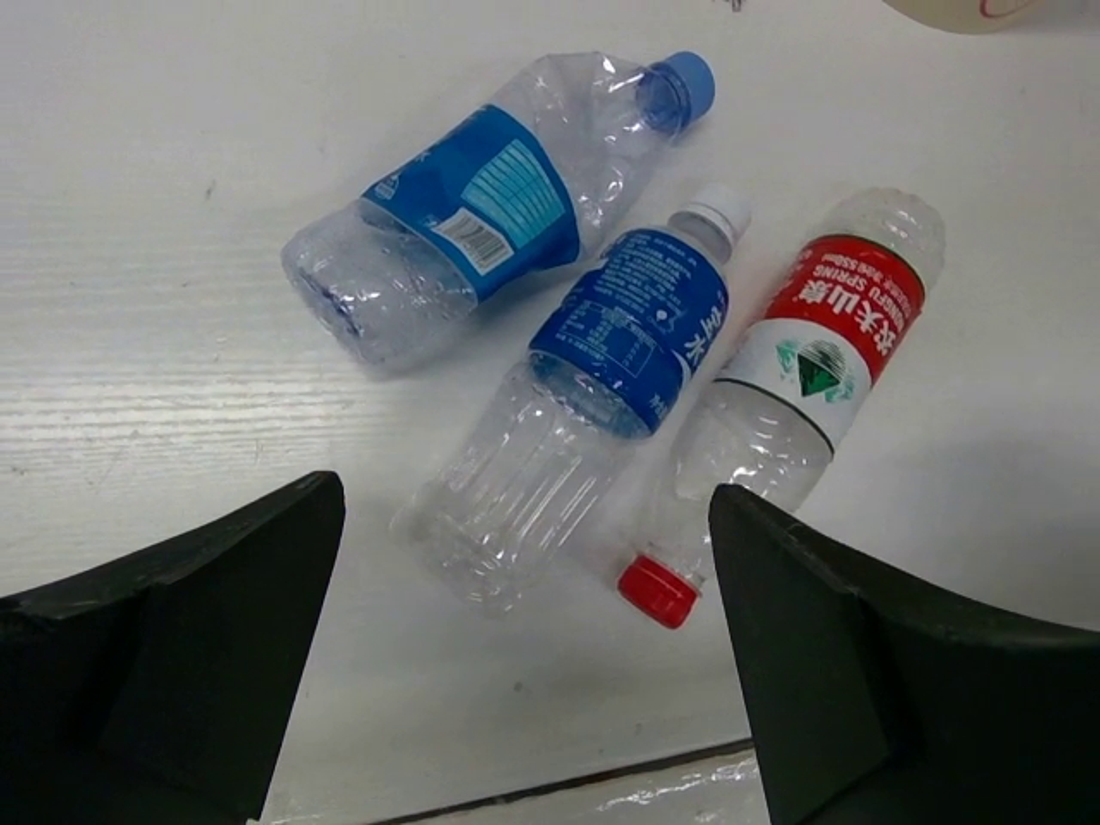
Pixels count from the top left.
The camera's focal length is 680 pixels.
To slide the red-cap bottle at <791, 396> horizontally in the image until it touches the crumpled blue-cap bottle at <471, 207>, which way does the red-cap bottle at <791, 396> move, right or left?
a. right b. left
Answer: b
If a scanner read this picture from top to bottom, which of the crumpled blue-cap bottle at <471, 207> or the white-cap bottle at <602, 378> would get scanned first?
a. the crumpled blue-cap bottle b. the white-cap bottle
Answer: a
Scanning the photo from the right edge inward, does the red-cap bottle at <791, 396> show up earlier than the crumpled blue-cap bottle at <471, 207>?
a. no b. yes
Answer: b
